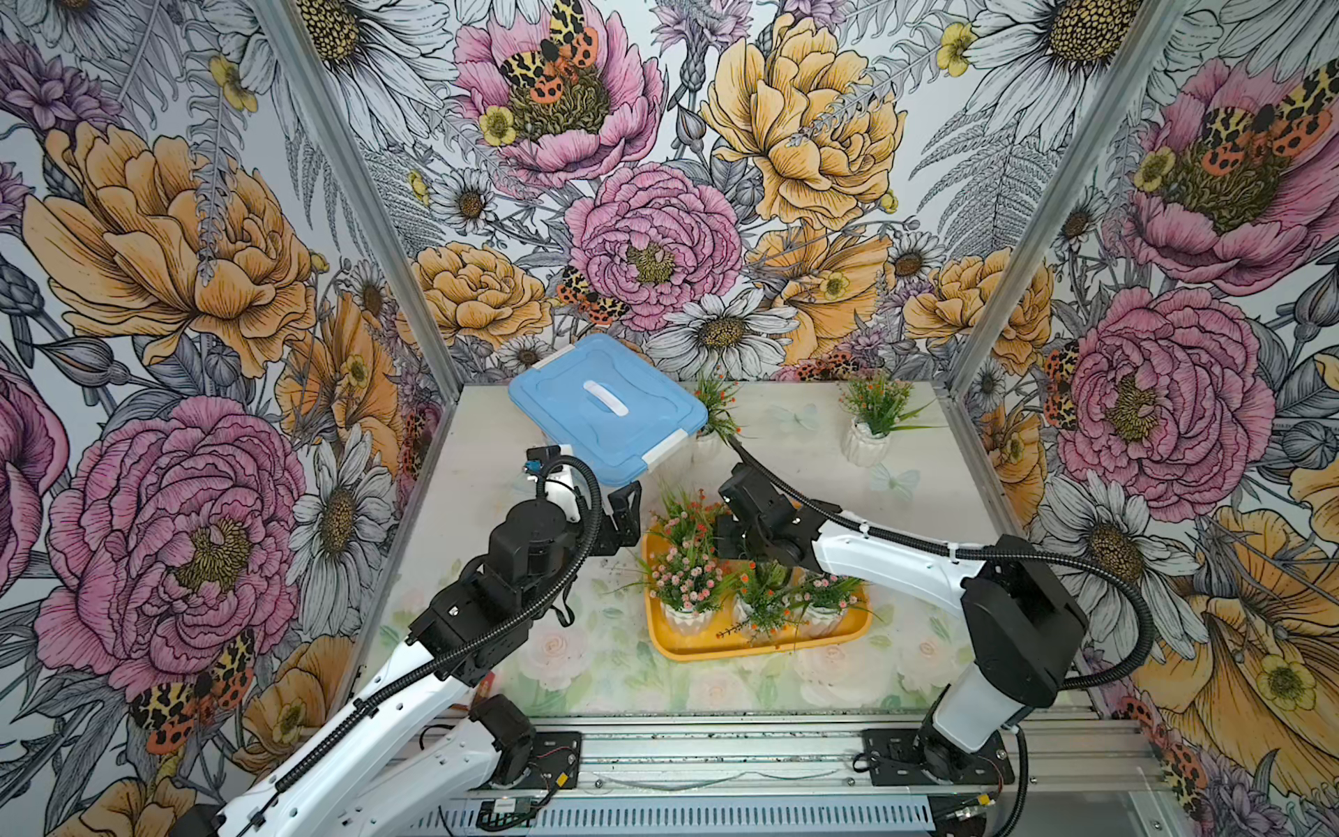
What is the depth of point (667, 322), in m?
1.158
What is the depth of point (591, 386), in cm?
99.4
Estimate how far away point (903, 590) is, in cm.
54.9
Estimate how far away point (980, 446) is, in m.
1.190
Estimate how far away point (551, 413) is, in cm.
94.3
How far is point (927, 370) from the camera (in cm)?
126.0
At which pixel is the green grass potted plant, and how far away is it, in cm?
(876, 401), 104.8 cm
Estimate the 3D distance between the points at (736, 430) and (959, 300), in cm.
56.5
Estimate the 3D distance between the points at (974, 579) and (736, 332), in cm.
80.2
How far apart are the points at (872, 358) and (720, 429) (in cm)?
46.3
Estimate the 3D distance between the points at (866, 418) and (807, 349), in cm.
24.0
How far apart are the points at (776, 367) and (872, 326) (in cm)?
22.8
